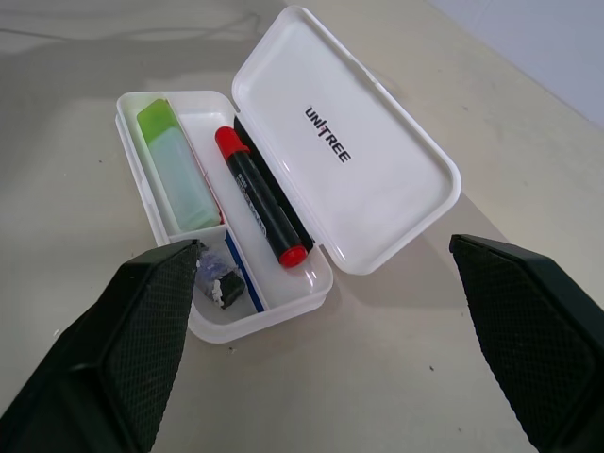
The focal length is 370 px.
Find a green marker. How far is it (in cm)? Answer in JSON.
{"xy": [195, 211], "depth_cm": 21.6}
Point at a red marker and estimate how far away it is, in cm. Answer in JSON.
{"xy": [290, 252], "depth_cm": 21.4}
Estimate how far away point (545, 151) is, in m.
0.432
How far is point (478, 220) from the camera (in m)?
0.312
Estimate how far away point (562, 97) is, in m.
0.582
